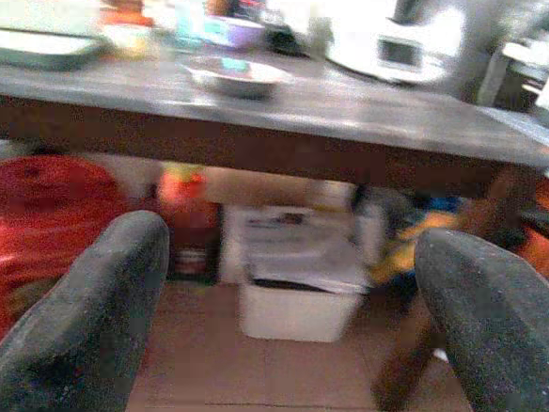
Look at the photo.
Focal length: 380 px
How far is pixel (175, 183) to the white box at (298, 303)?
Roughly 48.5 centimeters

Pixel (324, 310) is how far from pixel (118, 260)?
Roughly 96.5 centimeters

